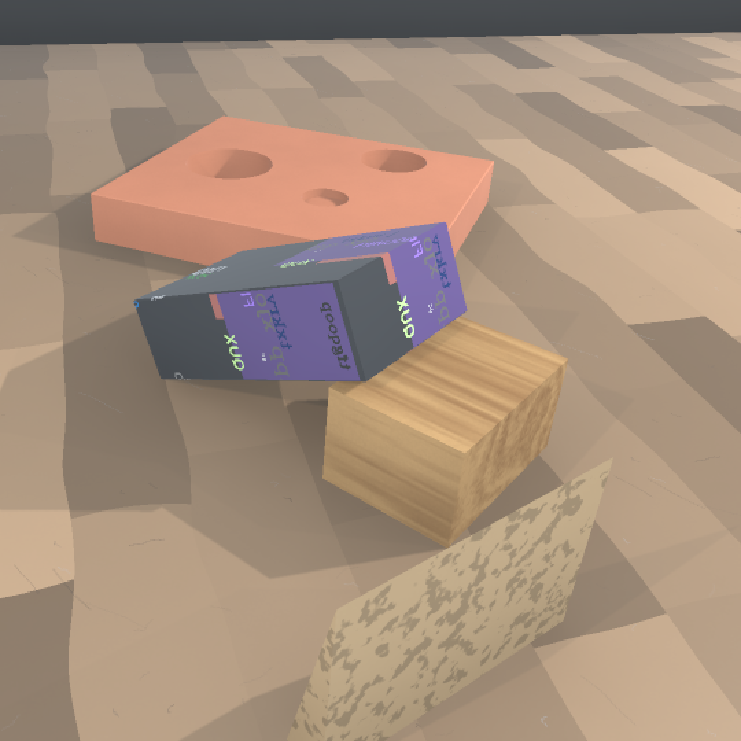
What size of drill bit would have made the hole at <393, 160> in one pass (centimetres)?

3.2

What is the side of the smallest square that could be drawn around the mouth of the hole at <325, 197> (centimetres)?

2.0

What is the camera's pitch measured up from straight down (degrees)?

57

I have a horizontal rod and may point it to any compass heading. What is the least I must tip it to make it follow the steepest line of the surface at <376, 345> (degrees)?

66

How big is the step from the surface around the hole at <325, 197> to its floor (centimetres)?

0.4

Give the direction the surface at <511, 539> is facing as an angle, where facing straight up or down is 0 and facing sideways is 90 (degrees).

90

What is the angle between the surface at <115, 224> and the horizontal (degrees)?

90

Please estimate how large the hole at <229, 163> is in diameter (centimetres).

4.1

